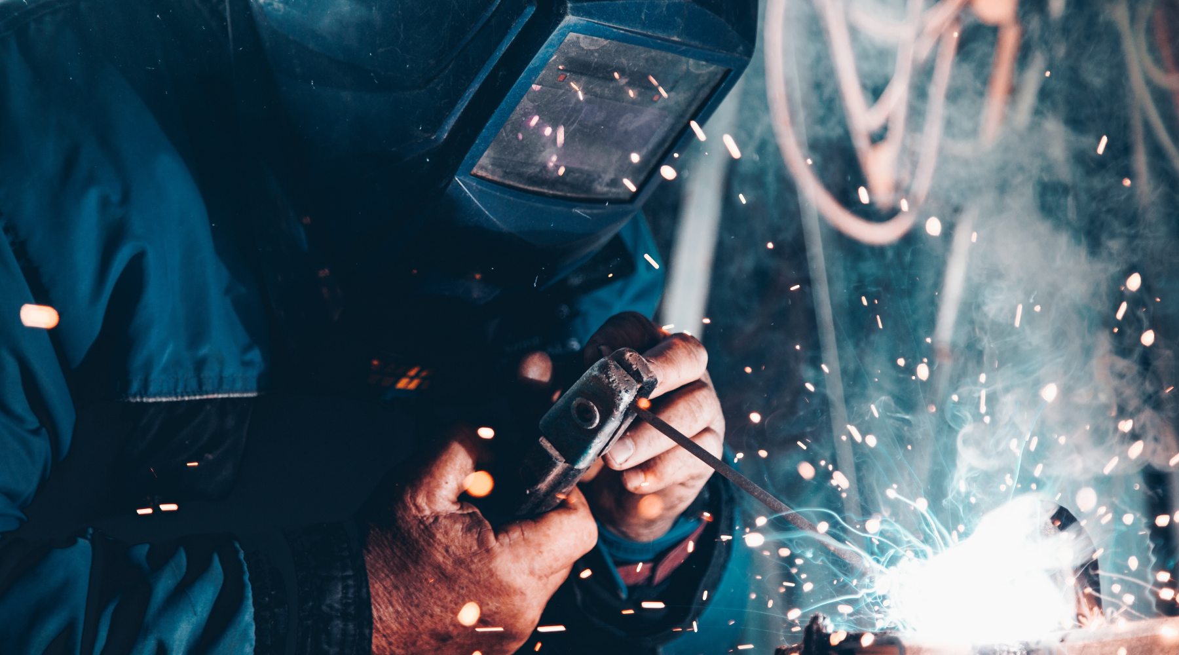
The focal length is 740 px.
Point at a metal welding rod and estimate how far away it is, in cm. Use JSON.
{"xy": [754, 491], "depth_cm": 38.5}
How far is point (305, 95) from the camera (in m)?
0.407
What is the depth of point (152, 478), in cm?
37.8
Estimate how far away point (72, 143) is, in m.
0.353
